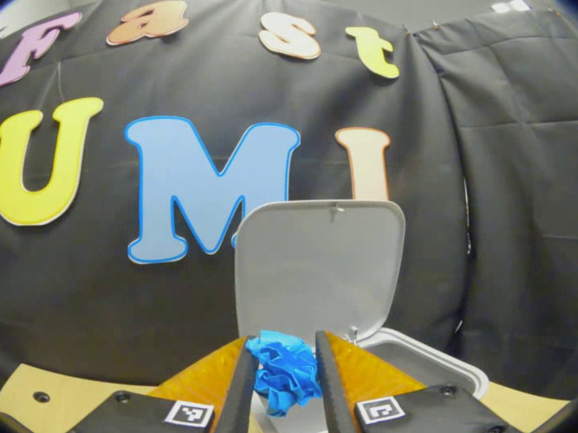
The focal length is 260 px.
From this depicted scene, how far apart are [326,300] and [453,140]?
0.741 m

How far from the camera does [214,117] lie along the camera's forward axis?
1.715ft

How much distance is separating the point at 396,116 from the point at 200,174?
2.023 ft

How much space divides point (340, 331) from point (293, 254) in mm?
145

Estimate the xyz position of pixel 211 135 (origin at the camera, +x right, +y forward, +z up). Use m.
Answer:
(-0.167, 0.519, 0.201)

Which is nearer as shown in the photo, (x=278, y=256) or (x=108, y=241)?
(x=278, y=256)

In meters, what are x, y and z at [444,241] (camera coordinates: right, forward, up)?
(0.474, 0.685, -0.086)

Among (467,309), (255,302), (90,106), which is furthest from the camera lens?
(467,309)

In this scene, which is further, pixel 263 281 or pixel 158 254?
pixel 158 254

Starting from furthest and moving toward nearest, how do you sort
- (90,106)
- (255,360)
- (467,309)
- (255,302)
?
(467,309)
(90,106)
(255,302)
(255,360)

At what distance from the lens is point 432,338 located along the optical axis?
68.3 centimetres

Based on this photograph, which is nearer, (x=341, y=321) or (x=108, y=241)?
(x=341, y=321)

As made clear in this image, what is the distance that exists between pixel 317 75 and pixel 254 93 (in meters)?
0.211

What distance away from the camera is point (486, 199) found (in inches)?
23.60

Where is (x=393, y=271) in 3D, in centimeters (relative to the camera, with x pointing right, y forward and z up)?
(14.3, 32.5, -8.5)

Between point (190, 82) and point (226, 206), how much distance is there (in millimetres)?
350

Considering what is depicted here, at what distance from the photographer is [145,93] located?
0.459m

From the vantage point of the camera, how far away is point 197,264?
50.7 centimetres

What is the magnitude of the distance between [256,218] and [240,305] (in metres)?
0.107

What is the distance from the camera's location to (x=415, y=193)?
686 millimetres

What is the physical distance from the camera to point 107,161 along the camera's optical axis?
1.416 ft

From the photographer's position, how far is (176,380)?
2.95 inches

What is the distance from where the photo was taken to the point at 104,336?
40.7 centimetres
